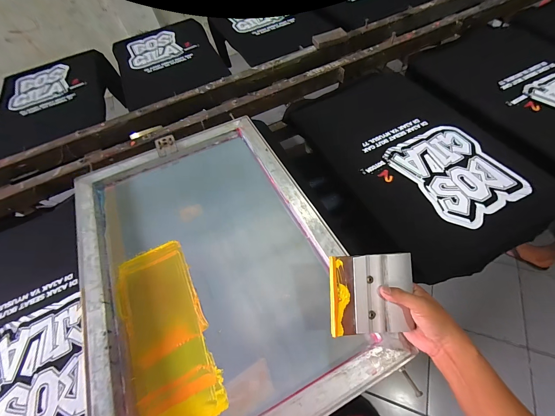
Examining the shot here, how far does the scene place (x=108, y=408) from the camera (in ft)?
1.21

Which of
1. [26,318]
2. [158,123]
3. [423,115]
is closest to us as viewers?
[26,318]

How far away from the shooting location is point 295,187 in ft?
1.88

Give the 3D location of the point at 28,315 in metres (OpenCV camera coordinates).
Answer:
(-0.525, 0.227, 0.534)

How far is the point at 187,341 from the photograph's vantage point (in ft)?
1.41

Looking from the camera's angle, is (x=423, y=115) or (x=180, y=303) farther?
(x=423, y=115)

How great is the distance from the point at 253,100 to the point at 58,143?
604mm

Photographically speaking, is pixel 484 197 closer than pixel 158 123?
Yes

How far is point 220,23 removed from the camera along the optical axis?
3.836 ft

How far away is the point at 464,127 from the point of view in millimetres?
685

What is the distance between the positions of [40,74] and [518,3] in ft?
6.15

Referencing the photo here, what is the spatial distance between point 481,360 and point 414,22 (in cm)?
112.0

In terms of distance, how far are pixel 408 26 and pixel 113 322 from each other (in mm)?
1276

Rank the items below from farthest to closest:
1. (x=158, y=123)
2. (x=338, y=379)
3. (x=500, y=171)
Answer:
(x=158, y=123) → (x=500, y=171) → (x=338, y=379)

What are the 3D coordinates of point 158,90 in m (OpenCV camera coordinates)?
(-0.466, -0.461, 0.992)

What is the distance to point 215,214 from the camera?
1.905ft

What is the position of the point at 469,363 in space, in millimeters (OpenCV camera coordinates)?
(242, 196, 318)

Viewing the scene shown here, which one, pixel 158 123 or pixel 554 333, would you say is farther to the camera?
pixel 554 333

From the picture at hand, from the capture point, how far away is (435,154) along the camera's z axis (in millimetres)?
649

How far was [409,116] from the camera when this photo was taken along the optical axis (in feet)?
2.41

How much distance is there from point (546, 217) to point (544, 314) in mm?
1183

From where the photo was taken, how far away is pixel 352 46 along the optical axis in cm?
91.7

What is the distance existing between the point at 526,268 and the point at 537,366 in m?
0.47
